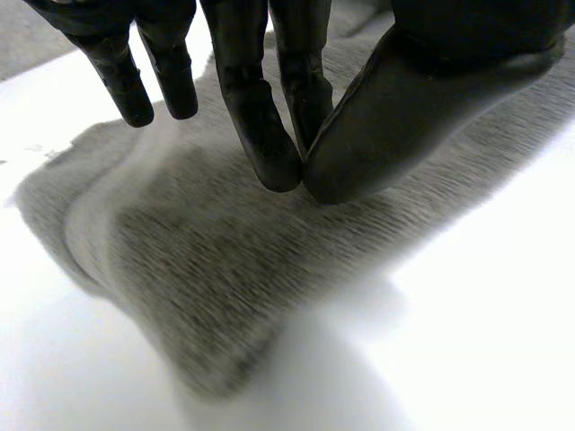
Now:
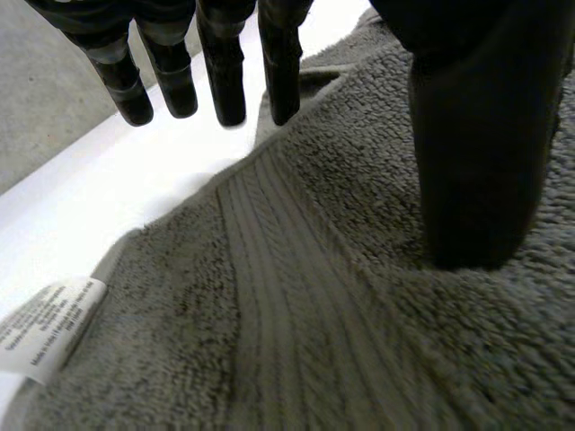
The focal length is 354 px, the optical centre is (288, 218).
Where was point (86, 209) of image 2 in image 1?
[84, 102]
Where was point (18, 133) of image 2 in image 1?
[44, 24]
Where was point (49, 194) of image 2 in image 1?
[60, 83]
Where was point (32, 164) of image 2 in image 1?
[51, 54]
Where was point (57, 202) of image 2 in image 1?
[65, 91]
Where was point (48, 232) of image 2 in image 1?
[54, 111]
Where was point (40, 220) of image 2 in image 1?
[50, 101]
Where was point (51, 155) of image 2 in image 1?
[68, 50]
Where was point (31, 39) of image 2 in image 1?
out of view
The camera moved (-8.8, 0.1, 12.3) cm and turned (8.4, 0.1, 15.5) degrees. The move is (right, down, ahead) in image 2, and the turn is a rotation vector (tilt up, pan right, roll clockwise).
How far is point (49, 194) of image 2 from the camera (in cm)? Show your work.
Match in image 1: (60, 83)
Lens distortion: small
Corrected for the turn = (60, 83) rotated by (-8.4, -0.1, -15.5) degrees = (46, 202)
Disparity in y = 202 - 194 = 8 px, too small to triangulate
Depth by eye ≈ 36.8 cm
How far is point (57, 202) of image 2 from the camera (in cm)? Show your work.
Match in image 1: (65, 91)
Lens distortion: small
Corrected for the turn = (65, 91) rotated by (-8.4, -0.1, -15.5) degrees = (52, 208)
Disparity in y = 208 - 202 = 6 px, too small to triangulate
Depth by eye ≈ 34.1 cm
